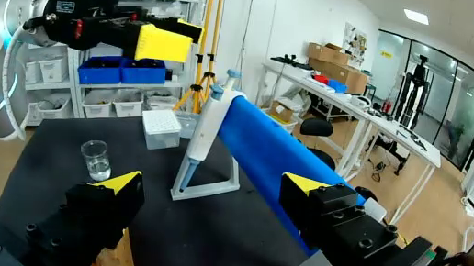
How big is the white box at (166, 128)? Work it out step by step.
Real span: about 10.6 cm
Opposite edges: (144, 130), (180, 128)
Apparent span = sqrt((180 - 144)^2 + (130 - 128)^2) = 36 px
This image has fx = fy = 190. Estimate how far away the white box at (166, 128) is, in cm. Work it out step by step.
Depth = focal length * real span / apparent span = 190 * 10.6 / 36 = 55.9 cm
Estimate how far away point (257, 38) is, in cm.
258.8
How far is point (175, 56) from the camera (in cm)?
14.8
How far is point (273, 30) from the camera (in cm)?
262.7
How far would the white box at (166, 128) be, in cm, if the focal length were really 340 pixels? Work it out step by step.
Depth = focal length * real span / apparent span = 340 * 10.6 / 36 = 100.1 cm
